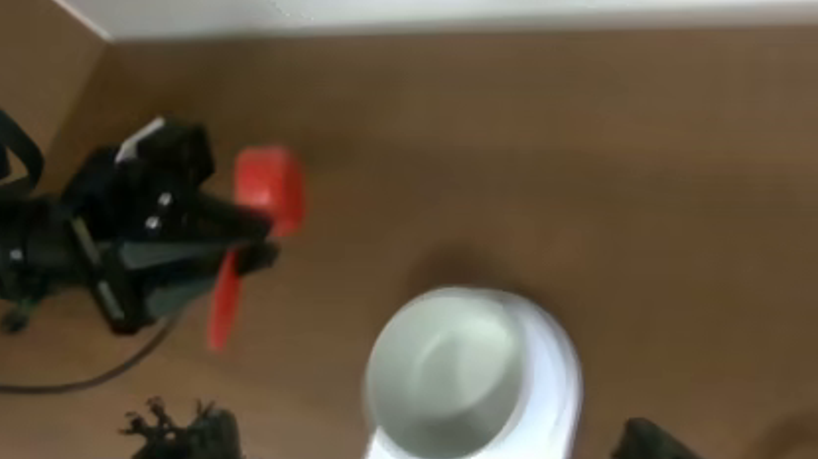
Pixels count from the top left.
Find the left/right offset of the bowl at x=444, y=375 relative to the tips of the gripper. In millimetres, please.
right by 6 mm
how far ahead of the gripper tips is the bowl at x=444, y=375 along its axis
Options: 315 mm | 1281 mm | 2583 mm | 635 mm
315 mm
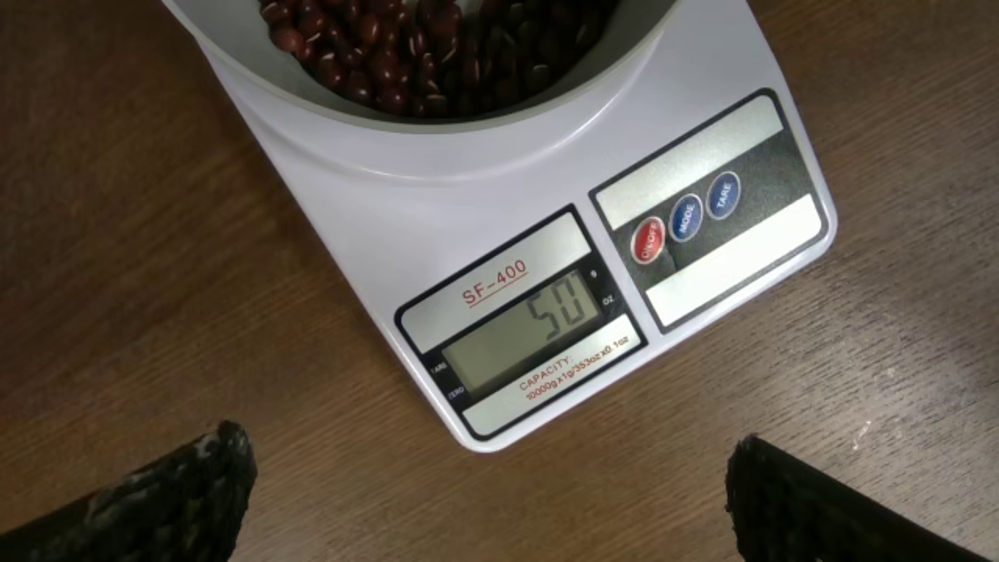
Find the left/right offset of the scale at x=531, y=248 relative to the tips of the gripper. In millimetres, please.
right by 11 mm
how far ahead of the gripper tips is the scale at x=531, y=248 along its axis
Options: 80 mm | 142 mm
80 mm
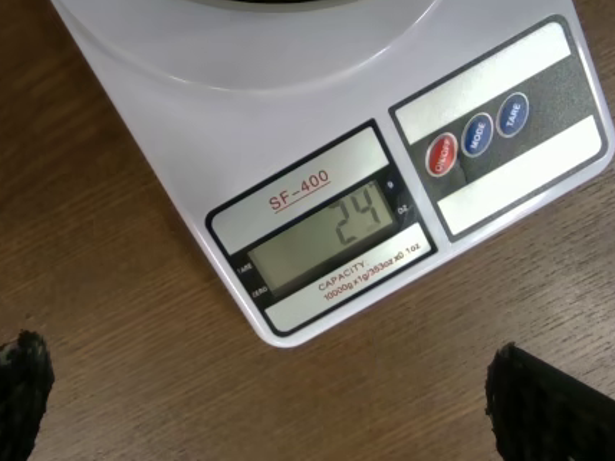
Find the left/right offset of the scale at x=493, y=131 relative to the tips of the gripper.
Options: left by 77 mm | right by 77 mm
right by 77 mm
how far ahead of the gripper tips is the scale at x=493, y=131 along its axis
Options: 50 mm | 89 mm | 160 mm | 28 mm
89 mm
